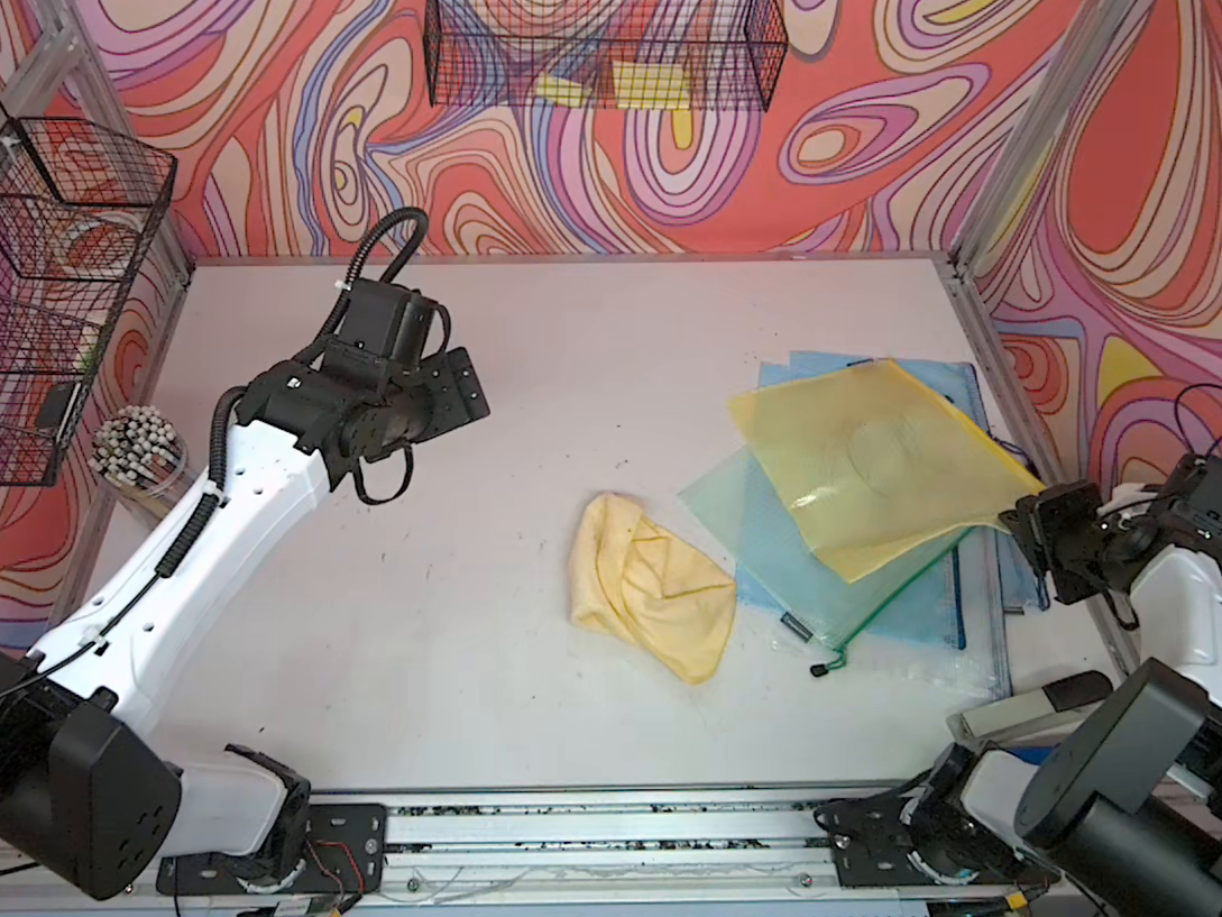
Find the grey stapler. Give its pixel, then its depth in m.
(1051, 705), 0.786 m
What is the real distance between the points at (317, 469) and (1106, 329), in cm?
92.6
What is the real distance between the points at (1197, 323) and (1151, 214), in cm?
13.5
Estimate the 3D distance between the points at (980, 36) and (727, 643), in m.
0.782
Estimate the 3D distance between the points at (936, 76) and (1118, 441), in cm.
49.1
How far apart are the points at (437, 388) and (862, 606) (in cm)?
52.3
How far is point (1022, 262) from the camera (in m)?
1.139
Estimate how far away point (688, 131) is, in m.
1.118
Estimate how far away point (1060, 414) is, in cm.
105.9
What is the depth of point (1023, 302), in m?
1.132
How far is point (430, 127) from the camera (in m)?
1.104
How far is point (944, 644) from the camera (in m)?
0.862
